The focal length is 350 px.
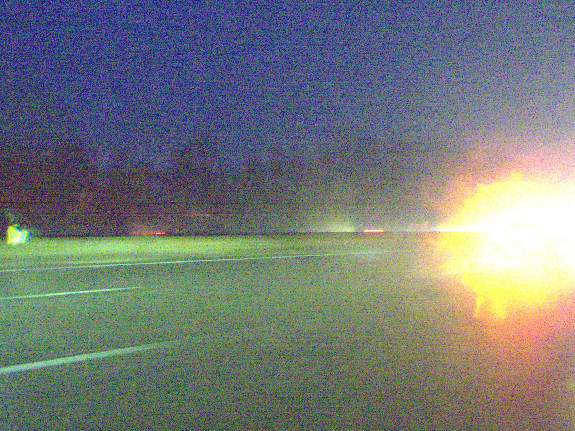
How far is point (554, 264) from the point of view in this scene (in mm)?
11354

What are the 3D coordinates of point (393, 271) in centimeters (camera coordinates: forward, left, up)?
(954, -291, -148)

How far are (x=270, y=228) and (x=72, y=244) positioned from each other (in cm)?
852

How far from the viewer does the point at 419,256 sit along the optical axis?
13.3 m

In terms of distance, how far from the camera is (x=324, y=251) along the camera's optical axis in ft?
48.7

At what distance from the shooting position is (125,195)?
37.0 metres

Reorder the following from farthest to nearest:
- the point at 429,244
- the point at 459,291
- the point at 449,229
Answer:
1. the point at 449,229
2. the point at 429,244
3. the point at 459,291

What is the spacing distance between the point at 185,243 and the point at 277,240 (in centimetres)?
366

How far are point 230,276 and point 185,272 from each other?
1.32 metres

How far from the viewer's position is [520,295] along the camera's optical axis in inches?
264

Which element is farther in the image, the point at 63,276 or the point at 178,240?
the point at 178,240

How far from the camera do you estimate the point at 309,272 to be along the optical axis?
945 cm

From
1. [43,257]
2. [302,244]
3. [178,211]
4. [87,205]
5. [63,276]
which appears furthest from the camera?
[178,211]

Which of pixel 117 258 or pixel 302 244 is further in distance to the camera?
pixel 302 244

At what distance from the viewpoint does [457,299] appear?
21.4 feet

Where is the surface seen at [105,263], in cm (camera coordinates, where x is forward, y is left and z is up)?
(1091, 544, -138)

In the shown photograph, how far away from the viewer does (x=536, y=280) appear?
840 cm

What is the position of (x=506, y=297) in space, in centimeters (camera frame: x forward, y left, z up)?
(678, -435, -156)

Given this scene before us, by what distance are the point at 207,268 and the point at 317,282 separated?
3.44 m

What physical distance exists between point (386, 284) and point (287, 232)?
748 cm

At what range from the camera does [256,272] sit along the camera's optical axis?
30.4ft

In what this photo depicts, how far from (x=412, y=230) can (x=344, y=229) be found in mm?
5393

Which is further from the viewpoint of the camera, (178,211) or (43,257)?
(178,211)
